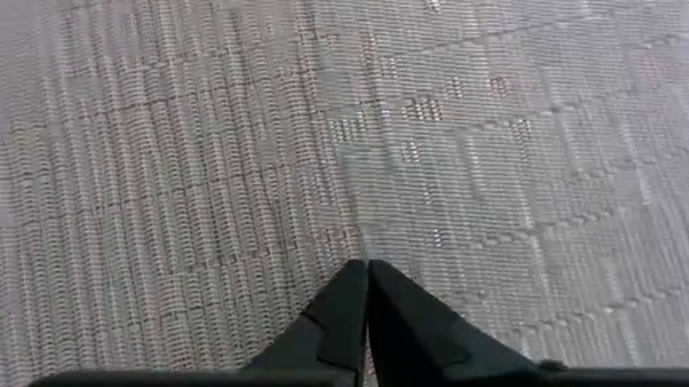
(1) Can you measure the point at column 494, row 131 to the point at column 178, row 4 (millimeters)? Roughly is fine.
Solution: 102
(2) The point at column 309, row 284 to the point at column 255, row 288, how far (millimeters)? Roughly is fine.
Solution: 14
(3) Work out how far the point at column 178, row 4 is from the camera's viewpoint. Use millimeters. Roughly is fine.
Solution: 131
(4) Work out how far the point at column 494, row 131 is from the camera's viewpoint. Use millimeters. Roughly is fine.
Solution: 129
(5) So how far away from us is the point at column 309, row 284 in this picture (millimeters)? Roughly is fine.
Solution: 115
